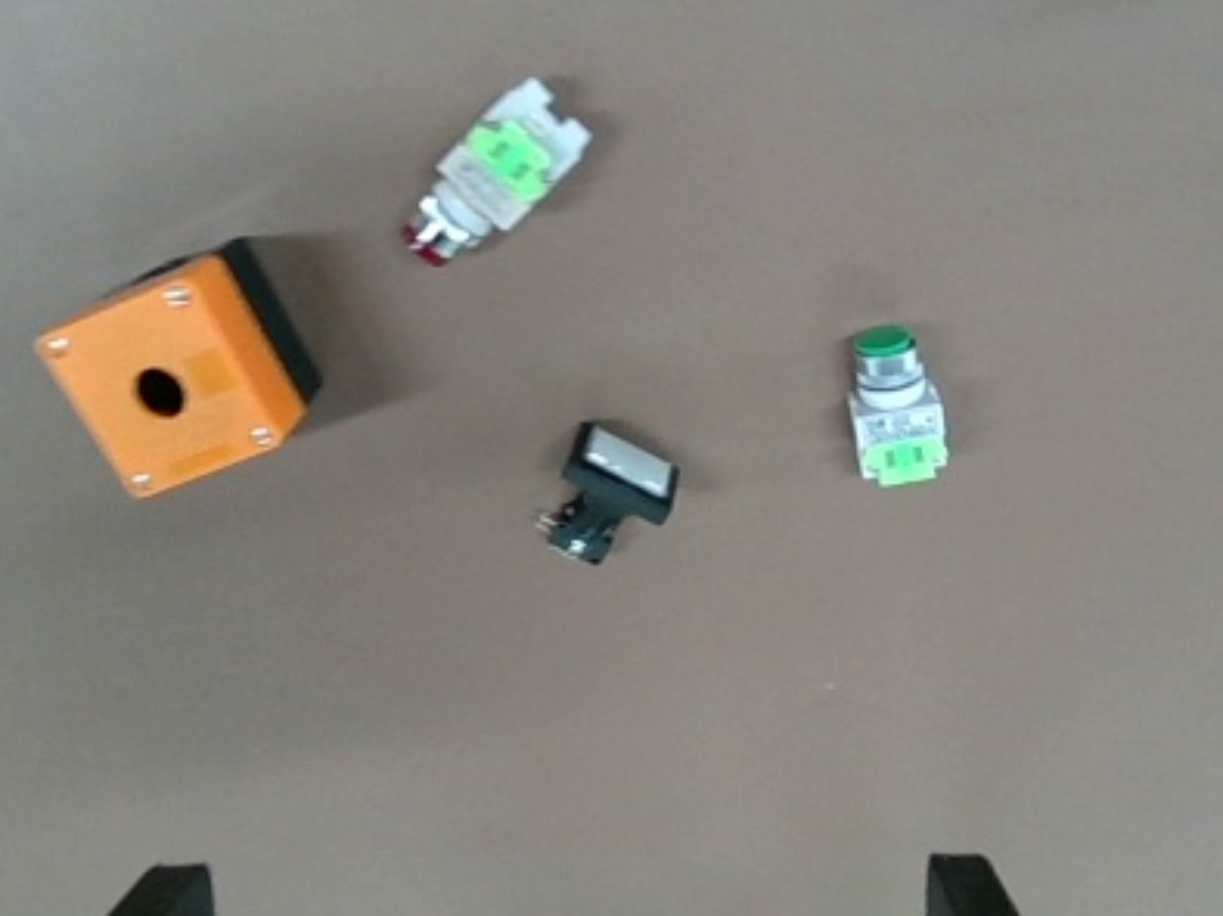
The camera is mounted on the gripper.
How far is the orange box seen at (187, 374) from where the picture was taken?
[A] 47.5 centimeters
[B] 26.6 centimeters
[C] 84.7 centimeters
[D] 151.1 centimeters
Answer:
[A]
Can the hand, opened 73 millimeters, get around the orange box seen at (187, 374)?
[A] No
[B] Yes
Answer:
[A]
